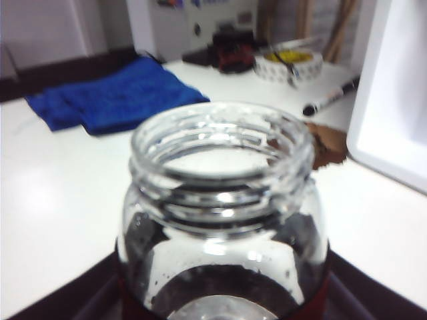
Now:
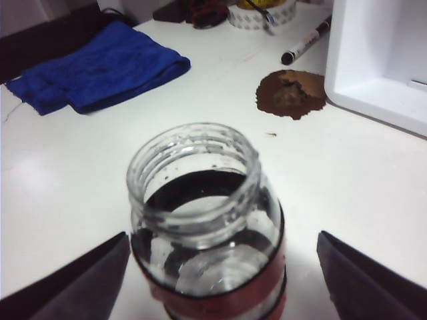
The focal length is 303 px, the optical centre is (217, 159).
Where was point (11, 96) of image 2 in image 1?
[28, 111]
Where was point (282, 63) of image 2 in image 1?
[303, 114]
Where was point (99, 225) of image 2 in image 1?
[80, 253]
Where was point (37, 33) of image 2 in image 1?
[74, 66]
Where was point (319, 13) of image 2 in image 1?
[345, 73]
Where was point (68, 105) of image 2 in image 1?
[80, 125]
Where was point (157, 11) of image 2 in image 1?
[187, 55]
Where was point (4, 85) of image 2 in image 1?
[25, 100]
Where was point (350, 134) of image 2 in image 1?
[372, 194]
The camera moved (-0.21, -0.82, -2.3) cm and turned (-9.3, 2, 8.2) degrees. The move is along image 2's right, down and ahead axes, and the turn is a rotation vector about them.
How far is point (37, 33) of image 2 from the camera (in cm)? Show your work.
Same point in image 1: (74, 66)
Lens distortion: small
Corrected for the turn = (74, 66) rotated by (9.3, -2, -8.2) degrees = (35, 31)
Parallax in x = 35 - 37 = -2 px, too small to triangulate
Depth ≈ 306.3 cm
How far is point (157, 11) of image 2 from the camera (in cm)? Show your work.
Same point in image 1: (187, 55)
Lens distortion: small
Corrected for the turn = (187, 55) rotated by (9.3, -2, -8.2) degrees = (154, 2)
Parallax in y = 2 - 11 = -9 px, too small to triangulate
Depth ≈ 63.1 cm
